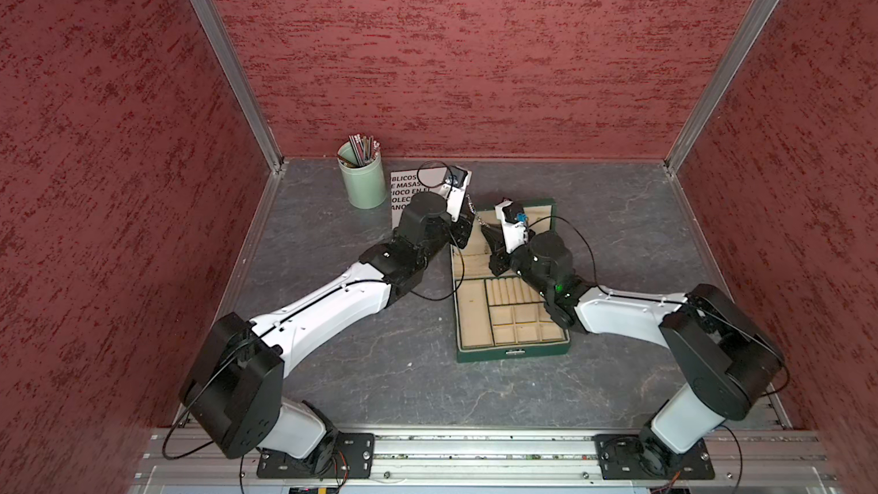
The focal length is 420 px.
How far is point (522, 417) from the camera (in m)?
0.800
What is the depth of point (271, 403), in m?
0.444
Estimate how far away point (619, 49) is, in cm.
99.0
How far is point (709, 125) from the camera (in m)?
1.113
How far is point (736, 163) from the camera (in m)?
1.003
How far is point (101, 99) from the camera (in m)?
0.657
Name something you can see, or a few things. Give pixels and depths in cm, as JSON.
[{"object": "coloured pencils bunch", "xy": [363, 149], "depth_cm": 106.3}]
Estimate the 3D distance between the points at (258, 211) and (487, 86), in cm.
72.6
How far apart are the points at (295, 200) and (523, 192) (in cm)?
63.3
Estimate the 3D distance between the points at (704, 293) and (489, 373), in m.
0.481
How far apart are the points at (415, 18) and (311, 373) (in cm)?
78.9
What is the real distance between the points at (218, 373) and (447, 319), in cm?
53.0
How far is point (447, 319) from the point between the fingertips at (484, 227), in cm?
22.7
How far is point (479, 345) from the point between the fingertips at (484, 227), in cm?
23.8
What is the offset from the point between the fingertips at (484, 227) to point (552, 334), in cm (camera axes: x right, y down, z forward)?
13.7, 21.7, -2.5
